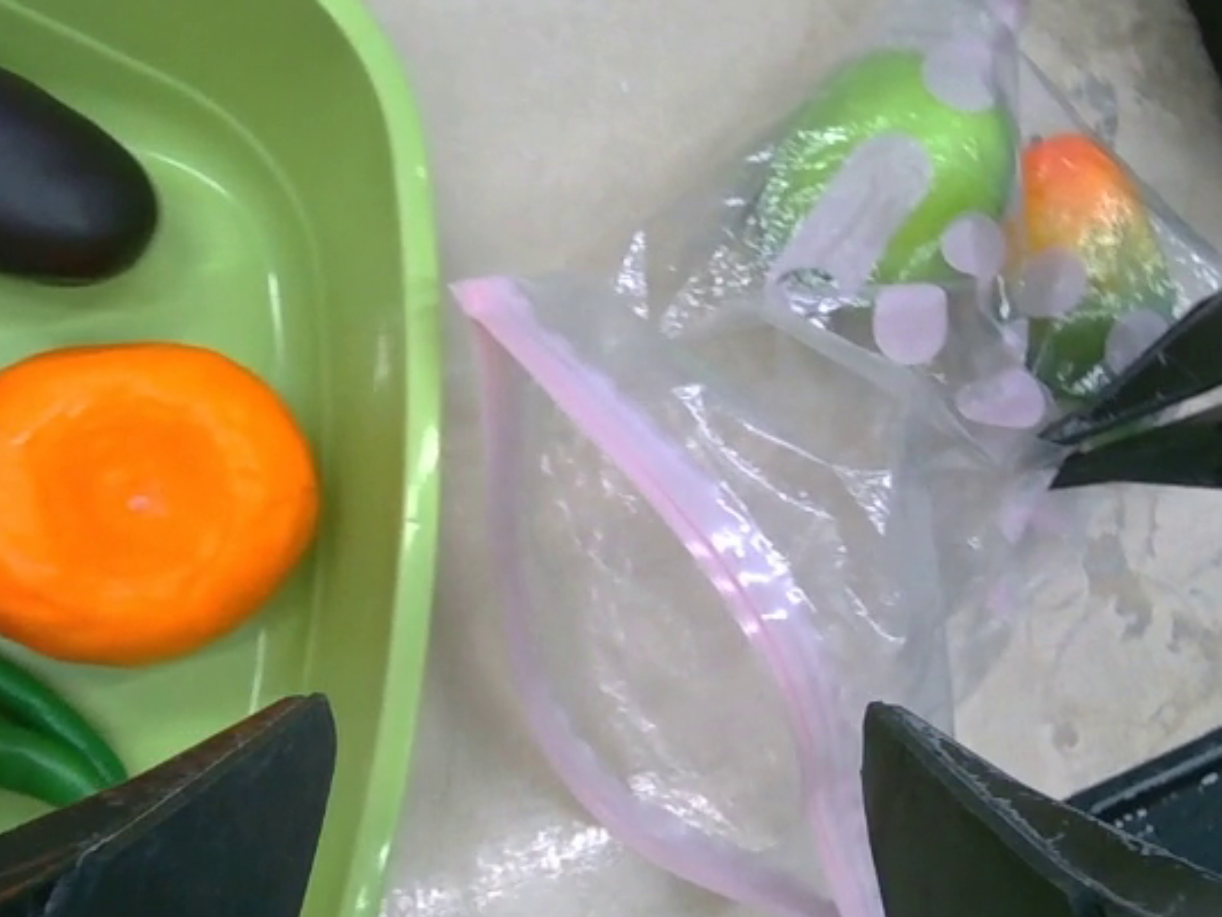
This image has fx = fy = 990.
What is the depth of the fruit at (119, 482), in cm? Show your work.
Physical span ≈ 7.2 cm
Edge pixels: (119, 347), (119, 663)
Span in the image = 663 - 347 = 316 px
Depth = focal length × physical span / span in the image = 990 × 7.2 / 316 = 22.6 cm
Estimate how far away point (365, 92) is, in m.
0.227
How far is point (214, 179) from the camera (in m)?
0.279
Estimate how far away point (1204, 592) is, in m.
0.436
